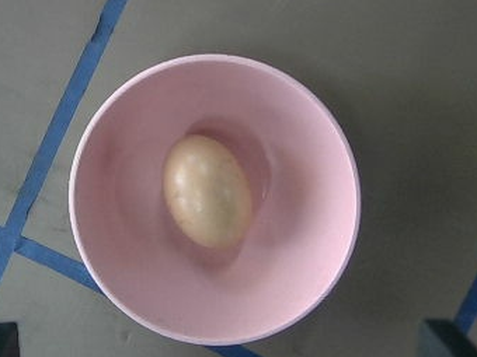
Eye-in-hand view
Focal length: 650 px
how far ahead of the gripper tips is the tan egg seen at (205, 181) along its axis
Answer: approx. 173 millimetres
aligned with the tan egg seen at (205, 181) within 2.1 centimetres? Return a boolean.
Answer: true
